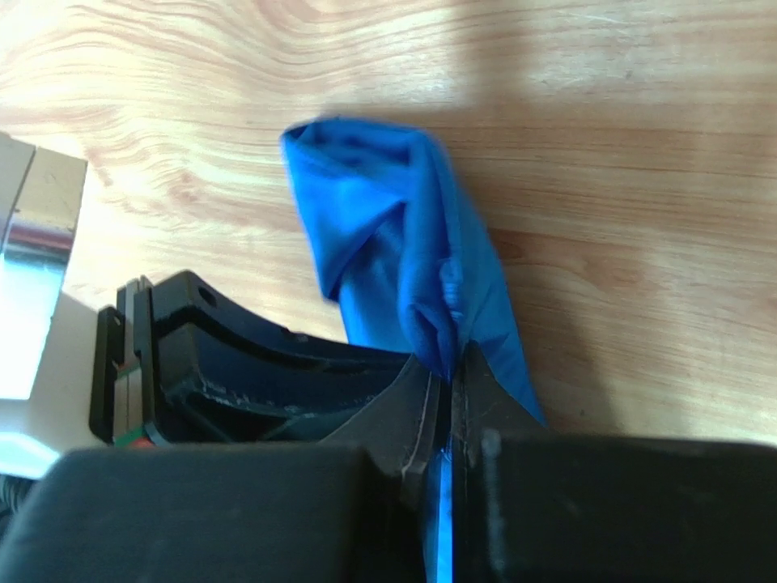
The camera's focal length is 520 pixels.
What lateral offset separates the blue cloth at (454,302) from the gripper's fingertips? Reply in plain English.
Seen from the wrist camera, the blue cloth is offset from the fingertips by 0.1 inches to the right.

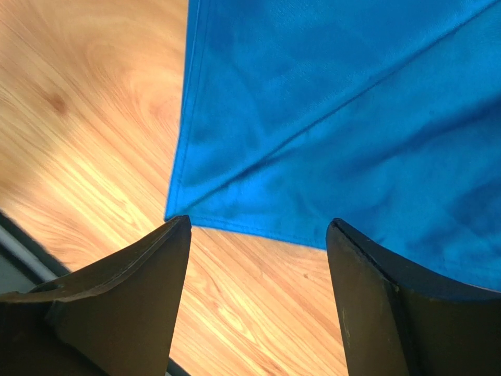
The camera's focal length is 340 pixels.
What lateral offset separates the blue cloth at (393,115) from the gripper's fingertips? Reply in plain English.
Seen from the wrist camera, the blue cloth is offset from the fingertips by 3.1 inches to the right.

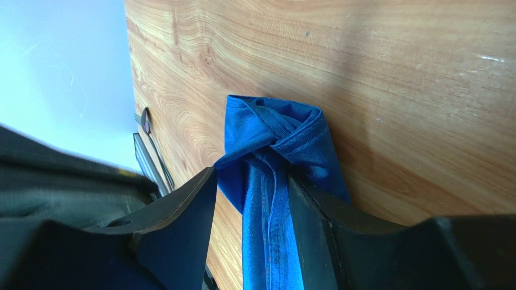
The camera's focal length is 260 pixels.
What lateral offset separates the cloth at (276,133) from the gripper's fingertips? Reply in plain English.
Seen from the wrist camera, the cloth is offset from the fingertips by 0.4 inches to the right.

